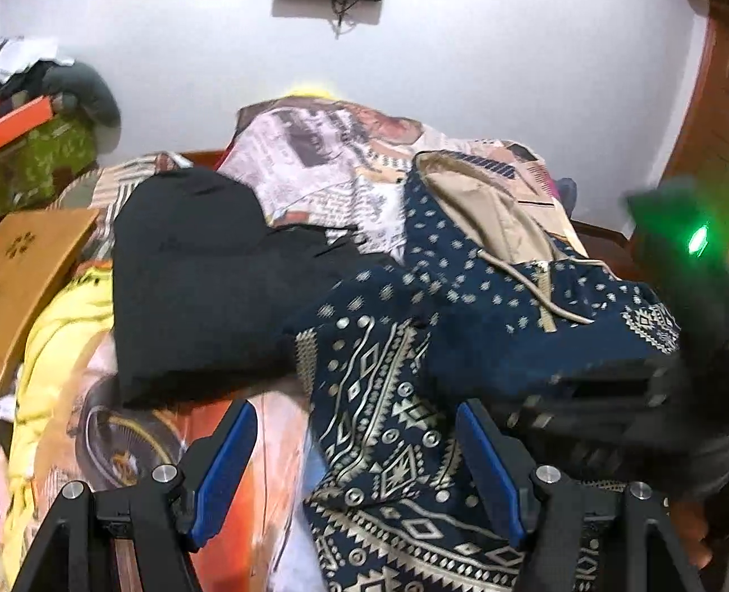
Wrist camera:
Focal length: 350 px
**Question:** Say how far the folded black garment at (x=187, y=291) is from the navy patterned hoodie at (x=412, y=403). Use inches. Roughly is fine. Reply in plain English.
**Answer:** Straight-line distance, the folded black garment at (x=187, y=291) to the navy patterned hoodie at (x=412, y=403): 8 inches.

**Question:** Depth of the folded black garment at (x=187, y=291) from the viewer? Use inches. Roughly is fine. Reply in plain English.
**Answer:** Looking through the camera, the folded black garment at (x=187, y=291) is about 11 inches away.

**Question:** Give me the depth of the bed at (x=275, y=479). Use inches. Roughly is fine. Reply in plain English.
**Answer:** Looking through the camera, the bed at (x=275, y=479) is about 10 inches away.

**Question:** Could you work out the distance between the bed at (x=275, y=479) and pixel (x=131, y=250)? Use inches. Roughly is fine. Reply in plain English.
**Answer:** From the bed at (x=275, y=479) to pixel (x=131, y=250) it is 10 inches.

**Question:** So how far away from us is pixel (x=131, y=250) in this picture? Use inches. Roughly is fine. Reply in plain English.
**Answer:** From the lens, pixel (x=131, y=250) is about 11 inches away.

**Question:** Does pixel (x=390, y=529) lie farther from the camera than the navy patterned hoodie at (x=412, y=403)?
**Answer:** no

